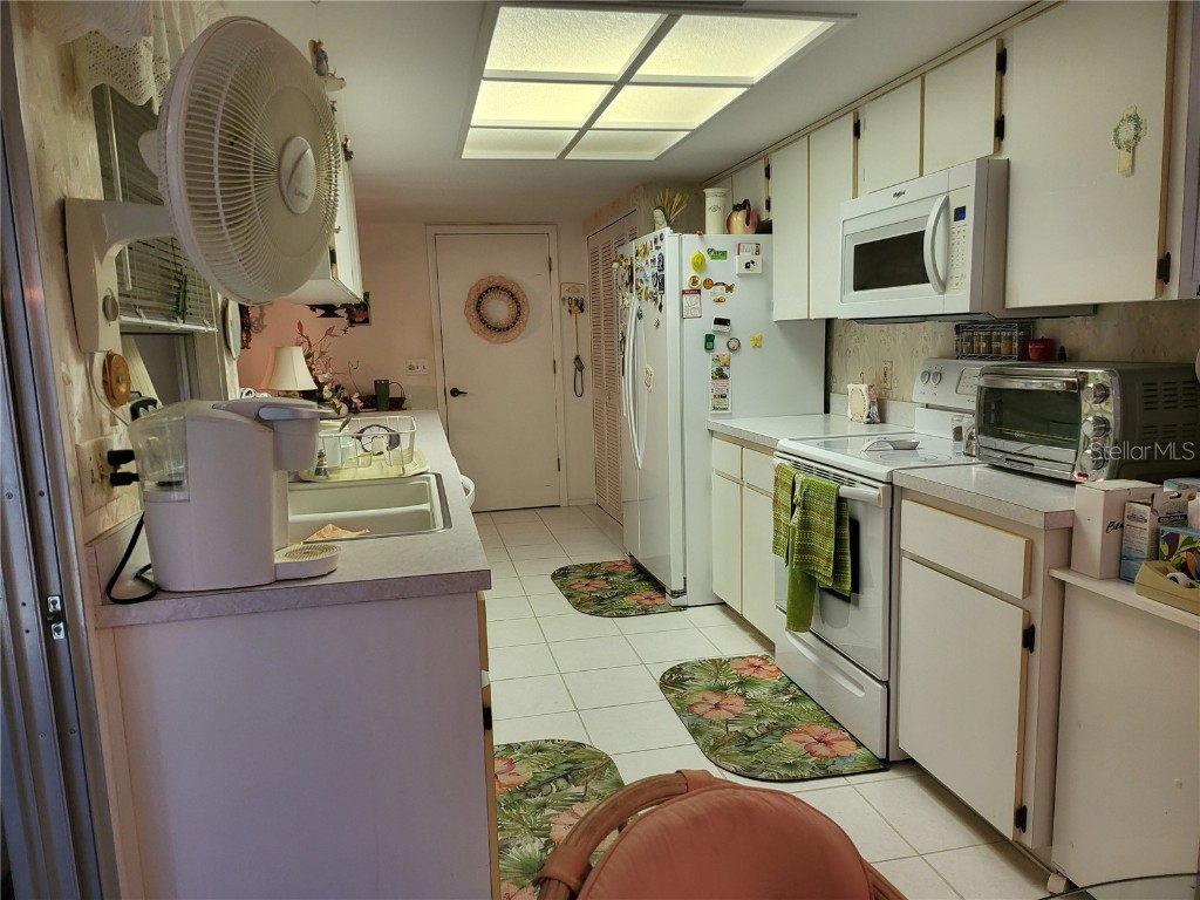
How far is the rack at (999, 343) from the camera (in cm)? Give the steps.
Opposite edges: (954, 336), (1033, 336)
Actual size ≈ 25.7 cm
Size in the image = 1033 − 954 = 79 px
Focal length ≈ 830 px
Depth = focal length × actual size / size in the image = 830 × 25.7 / 79 = 270.0 cm
